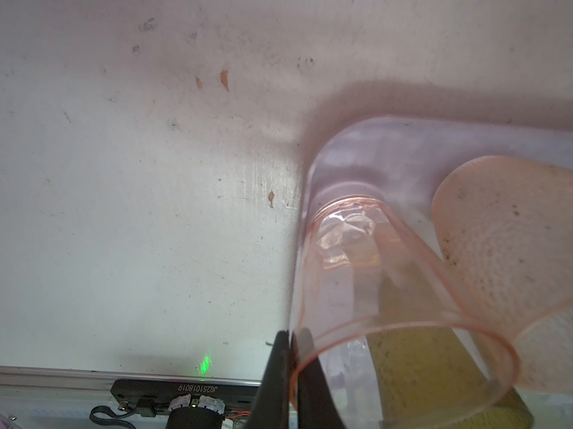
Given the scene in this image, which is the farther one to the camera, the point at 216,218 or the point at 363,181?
the point at 216,218

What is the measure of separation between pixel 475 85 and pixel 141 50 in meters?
0.15

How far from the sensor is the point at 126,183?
0.14m

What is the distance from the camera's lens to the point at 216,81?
11.1 centimetres

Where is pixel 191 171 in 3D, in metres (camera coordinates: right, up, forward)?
(-0.053, 0.023, 0.136)

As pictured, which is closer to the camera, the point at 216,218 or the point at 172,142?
the point at 172,142

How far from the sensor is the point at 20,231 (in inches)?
6.53

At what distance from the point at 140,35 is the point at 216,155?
0.183ft

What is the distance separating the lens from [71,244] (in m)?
0.17

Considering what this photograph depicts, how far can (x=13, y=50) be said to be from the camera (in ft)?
0.35

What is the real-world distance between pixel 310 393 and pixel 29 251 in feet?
0.73

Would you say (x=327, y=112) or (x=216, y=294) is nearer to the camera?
(x=327, y=112)

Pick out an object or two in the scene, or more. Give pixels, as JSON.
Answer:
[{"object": "dimpled pink glass", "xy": [522, 241]}, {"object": "smooth pink glass", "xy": [374, 297]}]

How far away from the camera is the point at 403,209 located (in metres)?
0.14

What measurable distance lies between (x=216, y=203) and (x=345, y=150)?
81 millimetres

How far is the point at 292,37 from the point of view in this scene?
100mm

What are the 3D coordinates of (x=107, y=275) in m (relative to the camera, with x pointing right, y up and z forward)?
(-0.137, -0.043, 0.188)

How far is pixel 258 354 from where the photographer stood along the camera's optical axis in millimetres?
251
